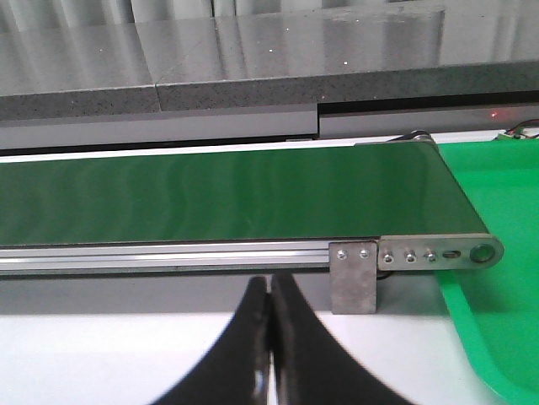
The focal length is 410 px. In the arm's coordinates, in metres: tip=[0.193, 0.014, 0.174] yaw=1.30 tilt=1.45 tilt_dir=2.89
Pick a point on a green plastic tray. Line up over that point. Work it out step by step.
Green plastic tray: at (496, 321)
Where the gripper would land: below the picture
Offset right in the picture ≈ 0.137 m
Offset up in the picture ≈ 0.126 m
Picture right, in the arm's axes = (cos(yaw), sin(yaw)) = (cos(1.30), sin(1.30)) = (0.267, 0.964)
Picture up, in the arm's axes = (-sin(yaw), cos(yaw)) = (-0.964, 0.267)
Move = offset right * picture right + offset up * picture up = 0.137 * (0.267, 0.964) + 0.126 * (-0.964, 0.267) = (-0.085, 0.166) m
New position = tip + move = (0.193, 0.014) + (-0.085, 0.166) = (0.108, 0.180) m
Length of the move = sqrt((-0.085)^2 + 0.166^2) = 0.186 m
Lined up already (within 0.02 m)? 0.186 >= 0.02, so no
